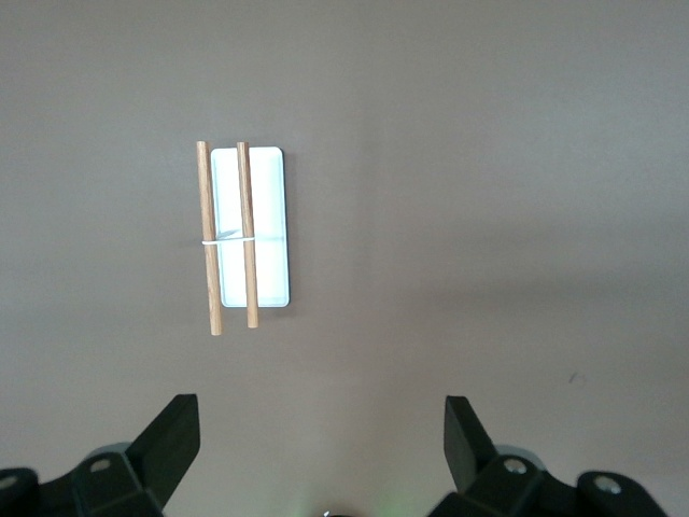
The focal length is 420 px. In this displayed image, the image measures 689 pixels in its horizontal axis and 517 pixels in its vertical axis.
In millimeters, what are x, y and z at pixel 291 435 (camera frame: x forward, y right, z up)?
(692, -94, -287)

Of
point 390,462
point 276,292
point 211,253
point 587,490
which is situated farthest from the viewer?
point 390,462

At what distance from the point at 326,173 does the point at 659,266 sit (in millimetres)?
521

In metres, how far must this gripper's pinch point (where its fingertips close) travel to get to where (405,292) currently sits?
0.491

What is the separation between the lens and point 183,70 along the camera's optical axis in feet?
1.976

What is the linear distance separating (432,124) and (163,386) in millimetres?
594

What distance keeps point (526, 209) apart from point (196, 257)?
0.507m

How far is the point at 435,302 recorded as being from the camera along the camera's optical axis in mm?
646

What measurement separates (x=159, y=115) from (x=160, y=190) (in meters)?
0.109

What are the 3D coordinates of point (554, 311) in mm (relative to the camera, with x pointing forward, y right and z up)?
(642, 320, -75)

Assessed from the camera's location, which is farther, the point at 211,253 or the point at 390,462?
the point at 390,462

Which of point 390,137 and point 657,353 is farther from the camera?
point 657,353

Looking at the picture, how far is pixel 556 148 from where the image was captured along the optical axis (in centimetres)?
60.2

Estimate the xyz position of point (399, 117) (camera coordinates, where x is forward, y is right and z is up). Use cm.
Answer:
(60.3, 7.5, 21.0)

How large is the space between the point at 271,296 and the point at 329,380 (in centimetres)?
16.7

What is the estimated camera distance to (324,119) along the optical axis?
0.606 metres

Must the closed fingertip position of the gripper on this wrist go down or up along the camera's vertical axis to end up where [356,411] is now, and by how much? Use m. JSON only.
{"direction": "down", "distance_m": 0.181}

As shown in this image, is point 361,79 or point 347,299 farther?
point 347,299

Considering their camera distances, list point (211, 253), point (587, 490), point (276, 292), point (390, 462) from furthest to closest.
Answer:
point (390, 462) > point (276, 292) > point (211, 253) > point (587, 490)

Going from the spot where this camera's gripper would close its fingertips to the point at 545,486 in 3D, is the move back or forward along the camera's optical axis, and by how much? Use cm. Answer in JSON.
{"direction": "back", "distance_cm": 6.3}

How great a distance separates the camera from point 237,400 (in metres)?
0.685

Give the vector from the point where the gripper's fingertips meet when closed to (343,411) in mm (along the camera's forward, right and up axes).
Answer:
(518, 4, -181)

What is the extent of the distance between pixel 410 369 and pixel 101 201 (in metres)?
0.548

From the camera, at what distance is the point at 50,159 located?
0.630 m

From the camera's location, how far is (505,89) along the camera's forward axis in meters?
0.591

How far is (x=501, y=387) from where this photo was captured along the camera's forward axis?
665 millimetres

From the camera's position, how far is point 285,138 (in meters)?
0.613
